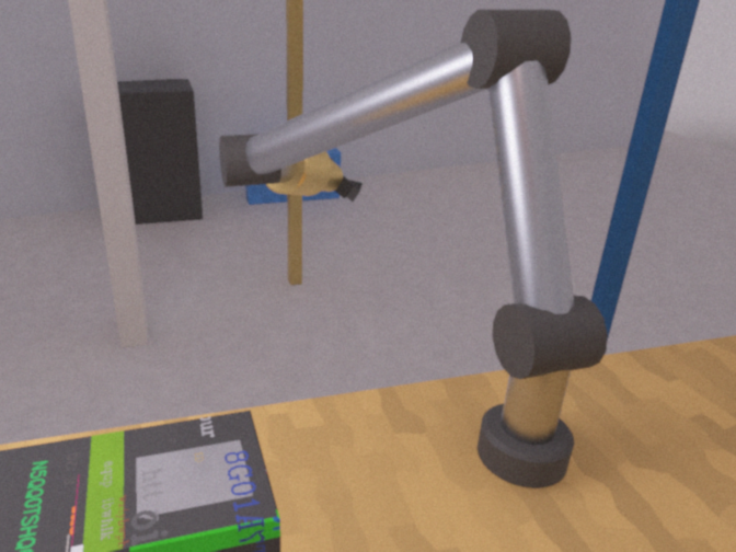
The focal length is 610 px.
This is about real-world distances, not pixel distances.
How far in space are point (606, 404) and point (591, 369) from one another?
59 mm

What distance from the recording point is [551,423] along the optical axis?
498 mm

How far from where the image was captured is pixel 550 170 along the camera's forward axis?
46.5 centimetres

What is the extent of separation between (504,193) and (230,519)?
0.344 metres

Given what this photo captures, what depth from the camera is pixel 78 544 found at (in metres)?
0.192

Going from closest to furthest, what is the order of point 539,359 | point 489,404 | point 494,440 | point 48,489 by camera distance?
point 48,489
point 539,359
point 494,440
point 489,404

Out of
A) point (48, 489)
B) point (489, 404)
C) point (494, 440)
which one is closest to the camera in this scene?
point (48, 489)

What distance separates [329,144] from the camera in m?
0.599

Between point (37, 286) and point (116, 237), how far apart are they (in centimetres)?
84.0

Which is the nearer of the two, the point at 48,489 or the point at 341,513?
the point at 48,489

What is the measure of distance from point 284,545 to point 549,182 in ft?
1.082

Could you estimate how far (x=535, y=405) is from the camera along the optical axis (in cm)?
48.7

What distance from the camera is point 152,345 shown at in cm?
221.9

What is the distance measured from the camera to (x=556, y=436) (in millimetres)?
515

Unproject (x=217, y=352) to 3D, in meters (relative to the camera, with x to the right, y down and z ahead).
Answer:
(-0.553, 0.279, 2.207)

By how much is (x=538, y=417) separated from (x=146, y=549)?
0.362 metres

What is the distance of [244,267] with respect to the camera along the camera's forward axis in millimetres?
2841

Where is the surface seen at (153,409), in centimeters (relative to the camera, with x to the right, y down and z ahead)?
(-68.3, 42.4, 190.1)

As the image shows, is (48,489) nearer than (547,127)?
Yes

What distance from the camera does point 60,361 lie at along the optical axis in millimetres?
2091

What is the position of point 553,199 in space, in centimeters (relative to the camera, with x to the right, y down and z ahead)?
(13.7, -5.6, 46.5)

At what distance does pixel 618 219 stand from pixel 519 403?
1041 millimetres

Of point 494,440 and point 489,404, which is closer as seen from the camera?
point 494,440
